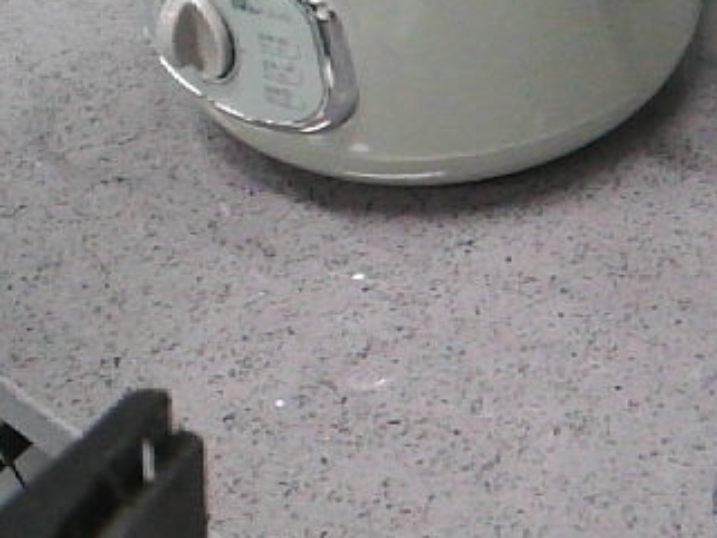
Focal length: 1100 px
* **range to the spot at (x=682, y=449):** 14in
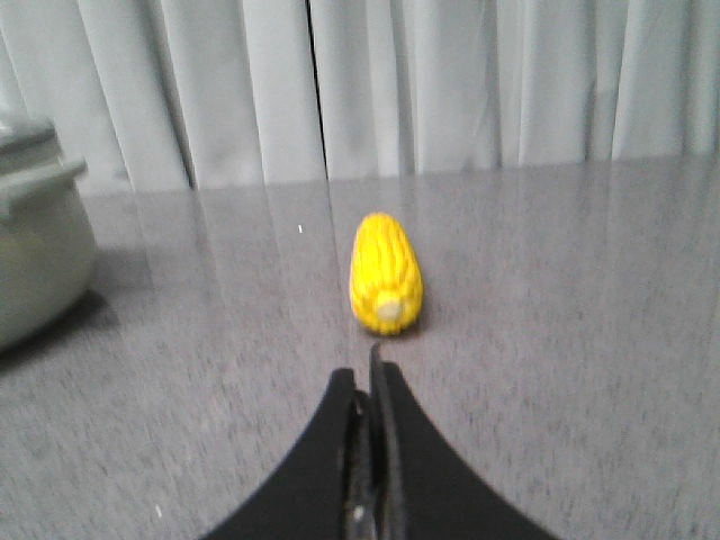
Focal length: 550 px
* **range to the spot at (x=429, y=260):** 20in
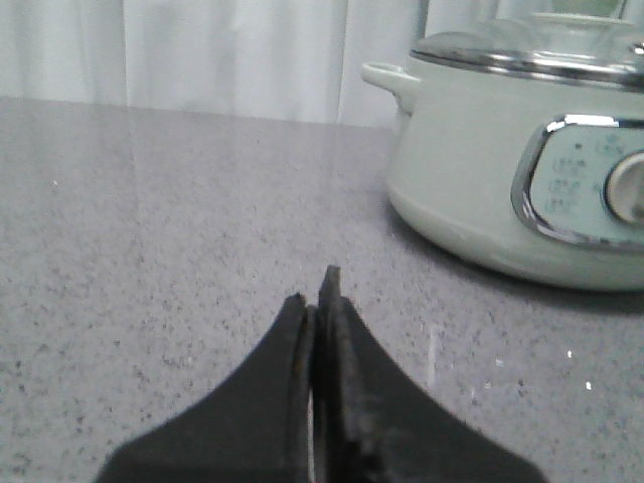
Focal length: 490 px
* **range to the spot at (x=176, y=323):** 10in
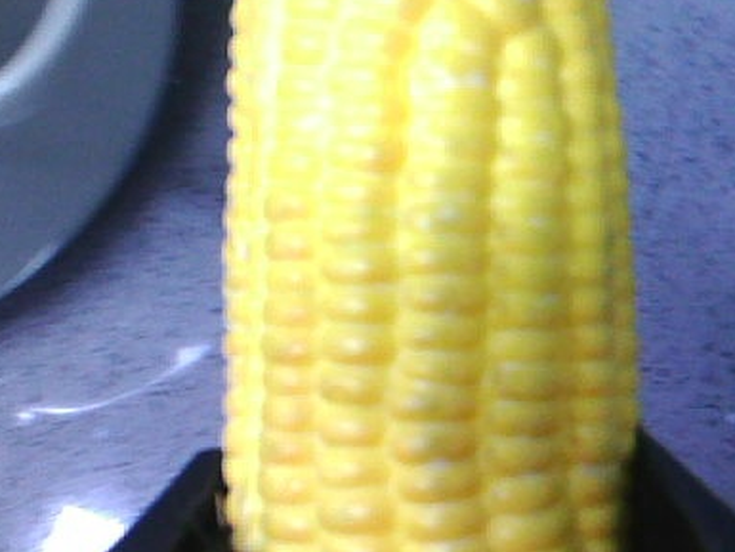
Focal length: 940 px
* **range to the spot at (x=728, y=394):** 11in
